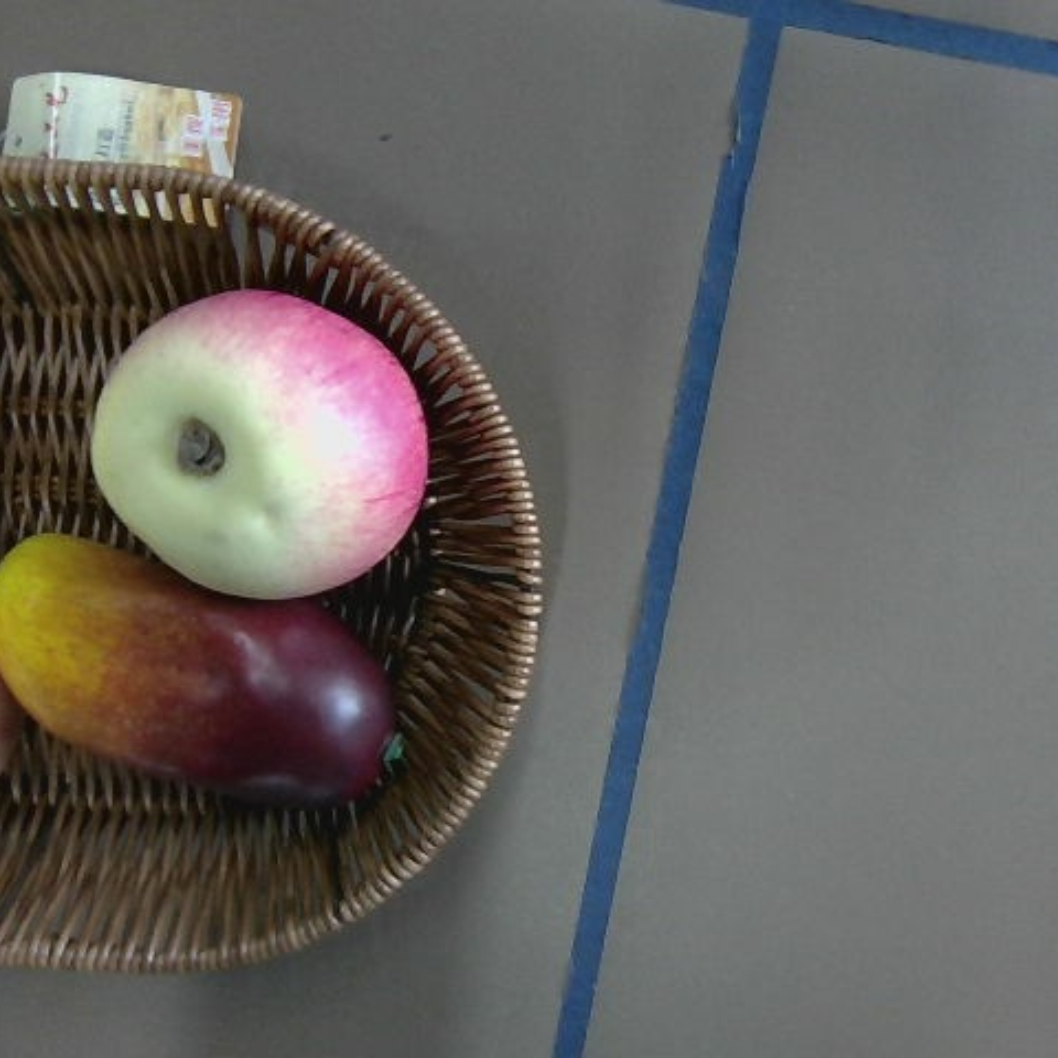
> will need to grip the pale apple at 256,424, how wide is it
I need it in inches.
3.1in
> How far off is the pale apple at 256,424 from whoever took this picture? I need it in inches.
9.5in
